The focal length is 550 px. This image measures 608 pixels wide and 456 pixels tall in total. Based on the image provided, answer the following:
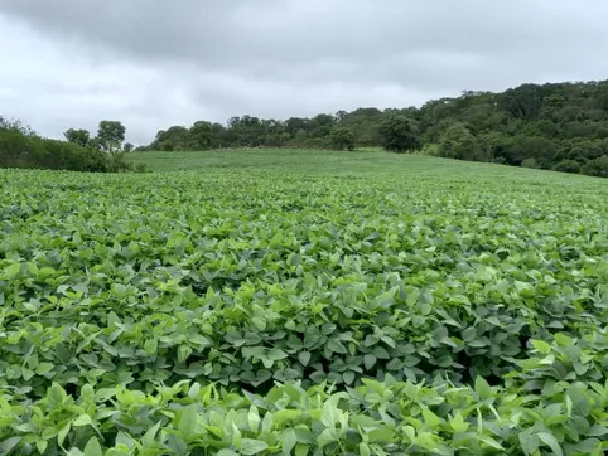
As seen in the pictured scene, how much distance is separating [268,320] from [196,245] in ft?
8.02

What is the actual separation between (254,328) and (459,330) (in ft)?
4.69

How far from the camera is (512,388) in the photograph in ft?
9.83

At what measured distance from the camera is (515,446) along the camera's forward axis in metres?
2.17

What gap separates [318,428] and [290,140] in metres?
78.5

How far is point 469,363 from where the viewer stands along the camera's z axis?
3.88 m

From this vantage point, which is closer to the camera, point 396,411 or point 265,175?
point 396,411

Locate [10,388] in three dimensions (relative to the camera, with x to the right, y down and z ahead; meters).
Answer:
(-1.39, 0.77, 2.38)

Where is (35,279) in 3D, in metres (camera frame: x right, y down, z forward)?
(-2.09, 0.40, 3.97)

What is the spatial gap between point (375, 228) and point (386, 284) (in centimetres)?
255

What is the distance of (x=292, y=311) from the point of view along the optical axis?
3.45 m

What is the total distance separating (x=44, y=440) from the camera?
1.75 meters

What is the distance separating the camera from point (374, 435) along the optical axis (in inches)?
76.5

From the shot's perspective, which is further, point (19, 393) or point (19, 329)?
point (19, 329)

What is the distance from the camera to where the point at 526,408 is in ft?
8.10

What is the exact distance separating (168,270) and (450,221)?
4.60 meters

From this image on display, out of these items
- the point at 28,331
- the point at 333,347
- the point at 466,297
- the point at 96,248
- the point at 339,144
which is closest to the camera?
the point at 28,331

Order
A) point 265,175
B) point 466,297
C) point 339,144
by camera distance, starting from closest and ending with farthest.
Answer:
point 466,297 < point 265,175 < point 339,144

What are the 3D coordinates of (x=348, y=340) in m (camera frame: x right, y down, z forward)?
(0.25, 0.69, 3.39)

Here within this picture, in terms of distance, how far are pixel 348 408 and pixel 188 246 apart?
3224mm

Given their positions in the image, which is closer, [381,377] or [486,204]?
[381,377]

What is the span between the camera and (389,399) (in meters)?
2.43

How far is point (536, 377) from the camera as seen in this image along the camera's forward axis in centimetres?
308
